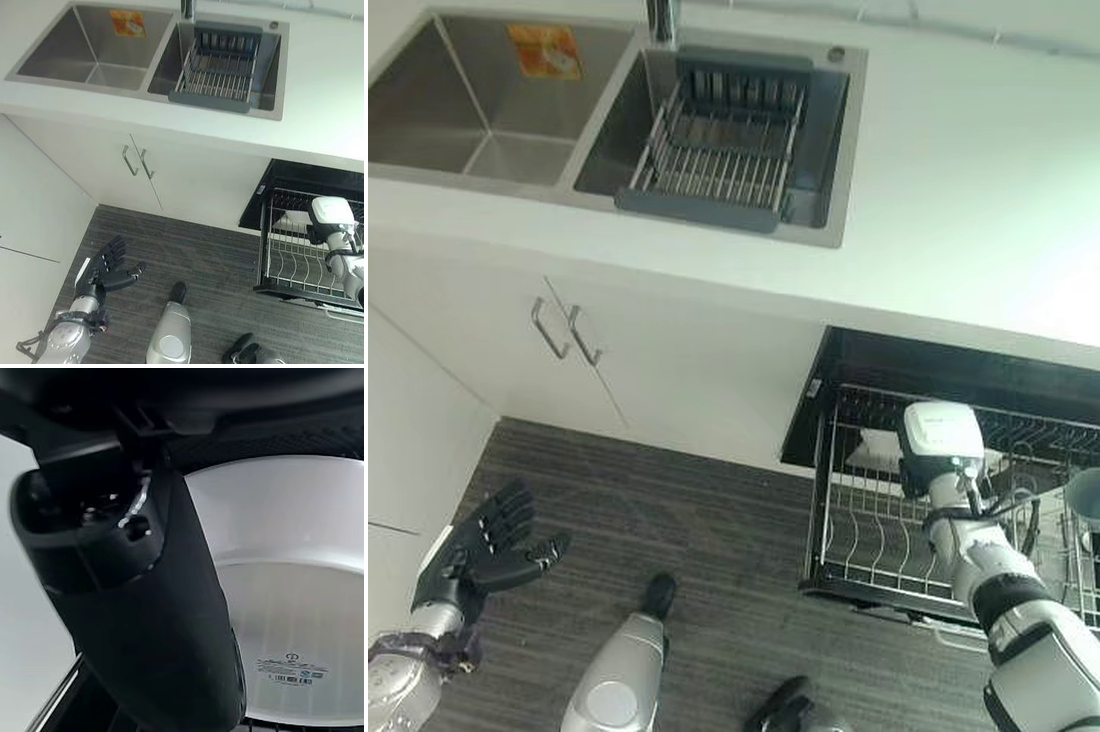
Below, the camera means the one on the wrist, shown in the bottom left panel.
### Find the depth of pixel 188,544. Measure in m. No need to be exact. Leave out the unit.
0.07

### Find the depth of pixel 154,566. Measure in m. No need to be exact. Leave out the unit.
0.06

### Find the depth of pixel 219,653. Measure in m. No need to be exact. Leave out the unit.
0.08

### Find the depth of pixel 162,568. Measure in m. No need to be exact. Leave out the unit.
0.06

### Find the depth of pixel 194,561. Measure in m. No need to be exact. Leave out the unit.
0.07

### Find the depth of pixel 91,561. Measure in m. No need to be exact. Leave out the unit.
0.06

